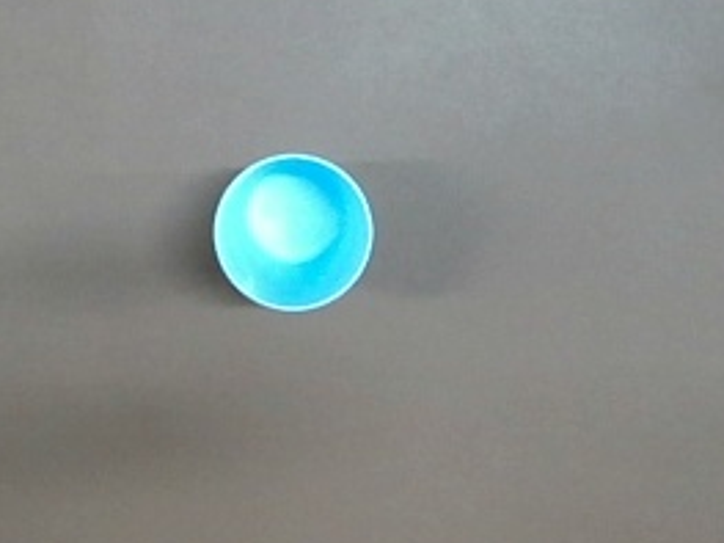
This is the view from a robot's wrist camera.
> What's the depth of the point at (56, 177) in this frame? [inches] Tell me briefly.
Roughly 23.1 in.
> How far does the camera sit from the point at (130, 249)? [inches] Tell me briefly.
Close to 23.5 in.
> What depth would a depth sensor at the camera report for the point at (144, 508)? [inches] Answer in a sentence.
The depth is 24.5 in.
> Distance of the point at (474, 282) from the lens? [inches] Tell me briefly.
Roughly 24.0 in.
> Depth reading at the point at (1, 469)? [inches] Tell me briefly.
24.1 in or so.
